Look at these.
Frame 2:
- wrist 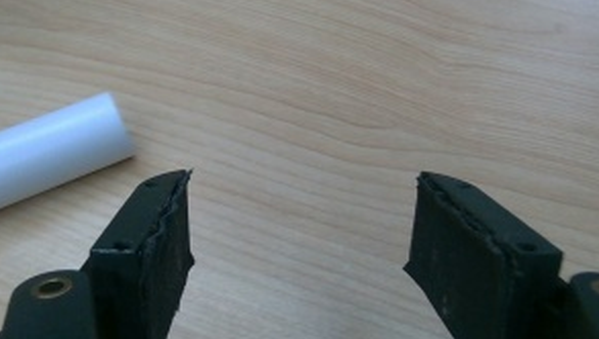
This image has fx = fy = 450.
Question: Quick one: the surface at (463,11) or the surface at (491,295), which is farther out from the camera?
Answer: the surface at (463,11)

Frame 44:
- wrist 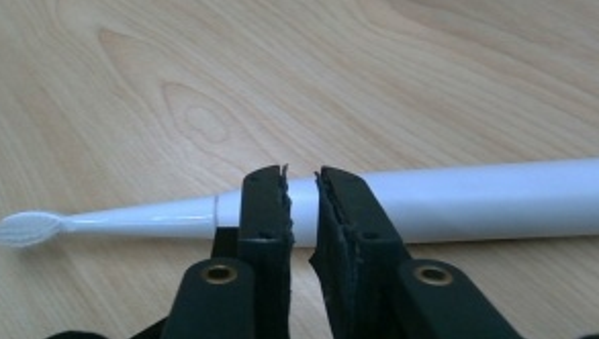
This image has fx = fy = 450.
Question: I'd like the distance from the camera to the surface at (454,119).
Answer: 7.4 in

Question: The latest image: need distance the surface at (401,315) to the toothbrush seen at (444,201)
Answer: 3.4 in

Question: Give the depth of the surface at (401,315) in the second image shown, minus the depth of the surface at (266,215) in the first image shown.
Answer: -3.6 in

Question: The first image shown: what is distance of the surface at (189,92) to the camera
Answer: 7.5 in

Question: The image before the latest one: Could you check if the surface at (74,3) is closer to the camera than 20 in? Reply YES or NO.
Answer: YES

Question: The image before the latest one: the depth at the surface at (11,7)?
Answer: 8.5 in

